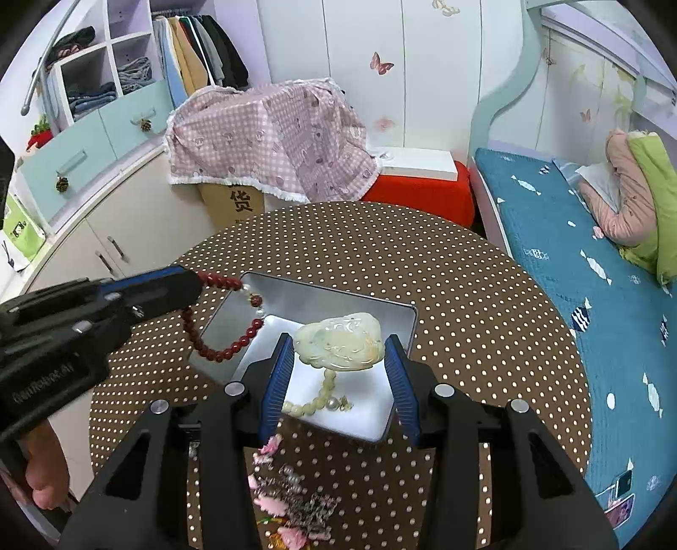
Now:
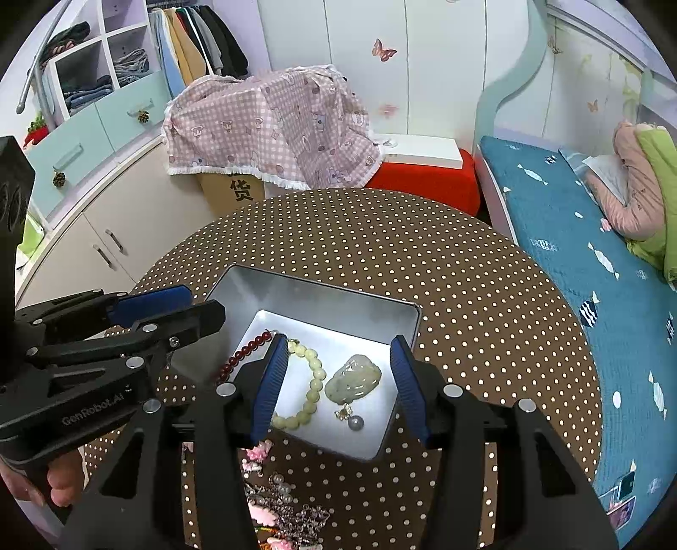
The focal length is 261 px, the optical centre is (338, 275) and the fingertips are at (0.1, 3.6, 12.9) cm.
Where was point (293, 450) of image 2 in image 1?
[302, 443]
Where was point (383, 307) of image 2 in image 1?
[385, 310]
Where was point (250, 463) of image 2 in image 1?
[262, 456]
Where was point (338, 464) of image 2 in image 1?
[344, 454]
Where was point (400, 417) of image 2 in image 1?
[397, 413]
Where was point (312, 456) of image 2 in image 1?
[320, 448]
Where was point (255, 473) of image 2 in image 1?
[266, 466]
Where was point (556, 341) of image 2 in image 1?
[544, 342]
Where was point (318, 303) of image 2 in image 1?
[322, 307]
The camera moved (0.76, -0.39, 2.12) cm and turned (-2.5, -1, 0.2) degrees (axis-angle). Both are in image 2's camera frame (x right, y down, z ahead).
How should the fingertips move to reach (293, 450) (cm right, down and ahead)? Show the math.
Same point in image 1: (302, 443)
Lens distortion: too large to triangulate
Depth ≈ 15.8 cm
Right of the camera ≈ -3.3 cm
Down from the camera ≈ 12.9 cm
From the fingertips = (right, down, depth) − fingertips = (-3.3, 12.9, 15.8) − (0.1, 3.6, 12.9) = (-3.4, 9.3, 2.9) cm
If I closed now, would that point be between the fingertips? no
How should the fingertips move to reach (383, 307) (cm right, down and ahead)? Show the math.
Same point in image 1: (385, 310)
Lens distortion: small
With the camera's turn undone = (385, 310) rotated by (2.5, 1, -0.2) degrees = (390, 298)
Disparity in y = 298 − 307 = -9 px, too small to triangulate
Depth ≈ 16.2 cm
Right of the camera = (x − centre x) × depth / focal length = (383 − 338) × 16.2 / 261 = 2.8 cm
Down from the camera = (y − centre y) × depth / focal length = (307 − 275) × 16.2 / 261 = 2.0 cm
From the fingertips = (right, down, depth) − fingertips = (2.8, 2.0, 16.2) − (0.1, 3.6, 12.9) = (2.7, -1.6, 3.3) cm
If I closed now, would that point be between the fingertips? no
